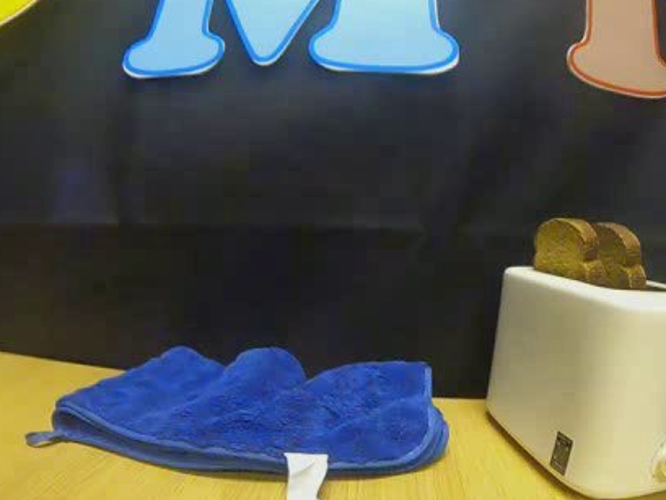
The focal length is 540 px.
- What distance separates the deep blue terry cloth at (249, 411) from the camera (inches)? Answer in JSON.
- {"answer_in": 13.9}
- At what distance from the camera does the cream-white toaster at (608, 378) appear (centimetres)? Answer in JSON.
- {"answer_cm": 27.9}
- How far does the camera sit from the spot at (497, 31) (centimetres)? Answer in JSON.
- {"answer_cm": 49.5}
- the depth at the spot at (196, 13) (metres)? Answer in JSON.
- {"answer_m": 0.508}
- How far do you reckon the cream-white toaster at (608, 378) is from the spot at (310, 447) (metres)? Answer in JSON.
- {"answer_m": 0.207}
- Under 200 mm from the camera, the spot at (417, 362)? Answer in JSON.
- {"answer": false}
